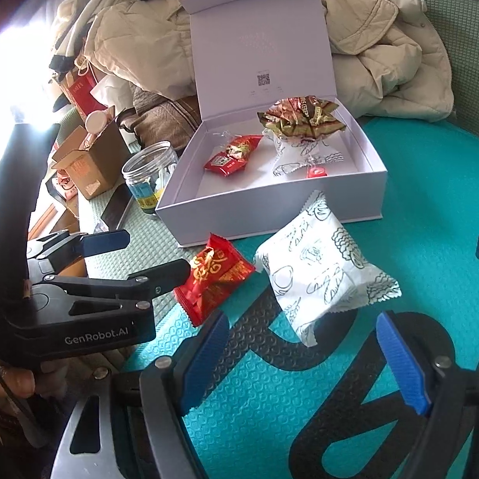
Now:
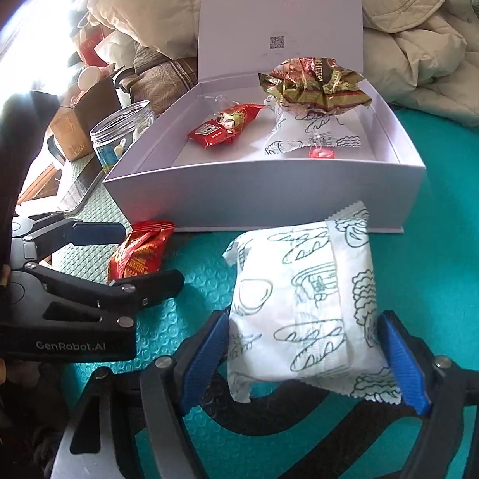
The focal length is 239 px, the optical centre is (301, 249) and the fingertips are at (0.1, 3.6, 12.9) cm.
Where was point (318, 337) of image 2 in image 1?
[329, 278]
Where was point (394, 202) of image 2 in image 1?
[371, 197]
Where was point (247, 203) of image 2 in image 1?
[268, 215]
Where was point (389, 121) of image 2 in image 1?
[362, 139]
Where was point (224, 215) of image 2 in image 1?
[251, 225]
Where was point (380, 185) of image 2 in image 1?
[360, 188]
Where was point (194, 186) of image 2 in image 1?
[225, 208]
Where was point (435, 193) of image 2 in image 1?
[405, 184]
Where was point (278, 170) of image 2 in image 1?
[287, 189]
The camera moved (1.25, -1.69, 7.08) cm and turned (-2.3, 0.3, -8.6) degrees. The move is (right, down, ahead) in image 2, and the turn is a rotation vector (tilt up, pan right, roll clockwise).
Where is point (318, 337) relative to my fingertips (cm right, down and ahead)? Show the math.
Same point in image 1: (329, 278)
Lens distortion: small
With the camera's turn undone = (329, 278) rotated by (2.3, -0.3, 8.6) degrees = (324, 272)
Shift in y = 272 - 337 = -65 px
Pixels from centre = 272 - 249 = 23 px
Depth = (focal length · move down - pixels from centre · move ahead) / shift = (239 · (-1.69) - 23 · 7.08) / (-65) = (-403.91 - 162.84) / (-65) = -566.75 / (-65) = 8.7 cm
Right of the camera ≈ 0.6 cm
Down from the camera ≈ 3.4 cm
Offset = (right, down, depth) - fingertips = (0.6, 3.4, 8.7) - (0.1, 3.6, 12.9) = (0.5, -0.2, -4.2) cm
Between the fingers? maybe
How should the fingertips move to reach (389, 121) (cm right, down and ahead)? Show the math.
Same point in image 1: (362, 139)
Lens distortion: too large to triangulate
Estimated depth ≈ 17.1 cm
Right of the camera ≈ 7.4 cm
Down from the camera ≈ -10.8 cm
Offset = (right, down, depth) - fingertips = (7.4, -10.8, 17.1) - (0.1, 3.6, 12.9) = (7.3, -14.4, 4.2) cm
Between the fingers? no
